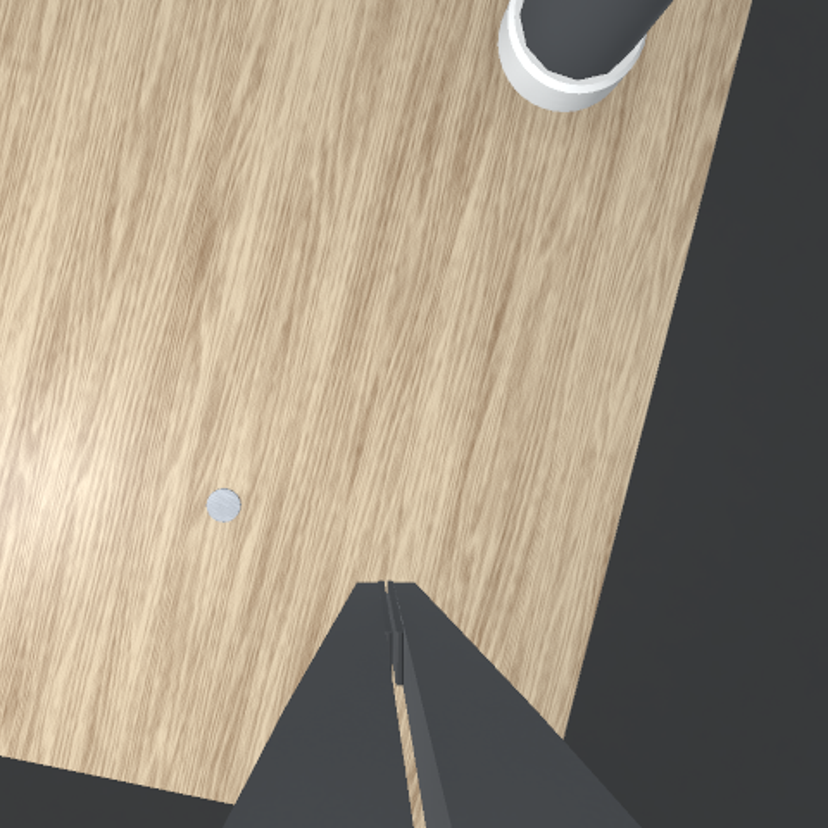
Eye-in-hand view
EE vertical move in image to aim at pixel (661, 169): Up
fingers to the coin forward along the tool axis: 15.0 centimetres
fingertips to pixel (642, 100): Right by 18.5 centimetres / up by 26.9 centimetres / forward by 15.7 centimetres
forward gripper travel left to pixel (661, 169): 15.7 centimetres
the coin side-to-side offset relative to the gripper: Left by 9.9 centimetres
